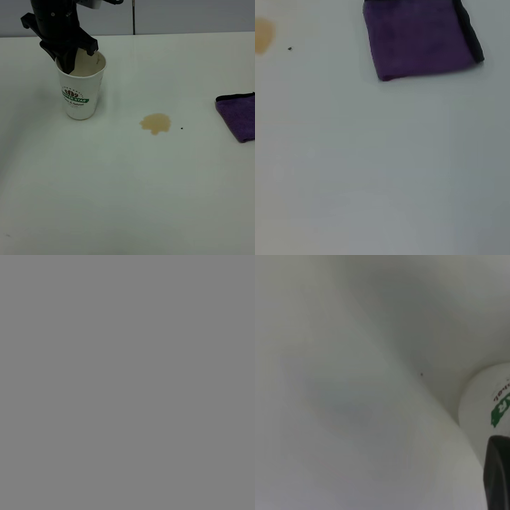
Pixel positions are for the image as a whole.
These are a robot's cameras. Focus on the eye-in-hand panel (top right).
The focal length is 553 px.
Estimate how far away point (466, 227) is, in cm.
48.5
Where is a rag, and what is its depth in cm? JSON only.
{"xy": [419, 36], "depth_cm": 59.0}
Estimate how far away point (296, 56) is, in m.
0.58
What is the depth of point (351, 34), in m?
0.60
